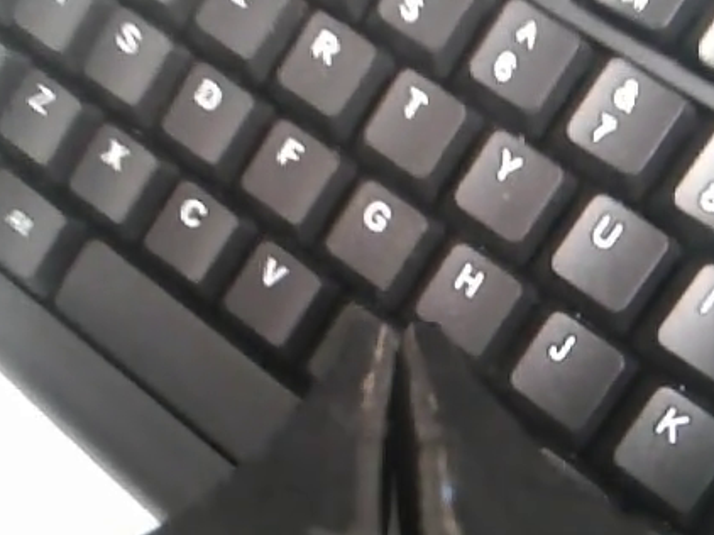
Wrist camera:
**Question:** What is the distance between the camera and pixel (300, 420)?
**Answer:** Roughly 8.9 centimetres.

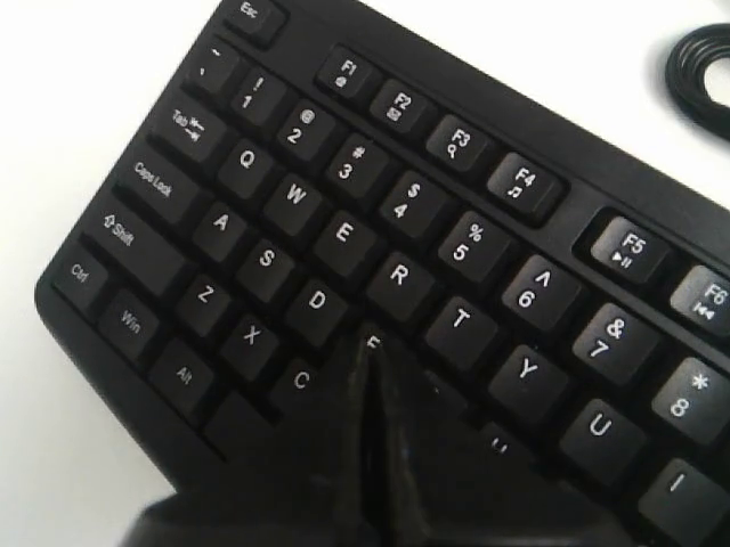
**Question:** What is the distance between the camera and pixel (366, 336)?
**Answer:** Roughly 14.5 centimetres.

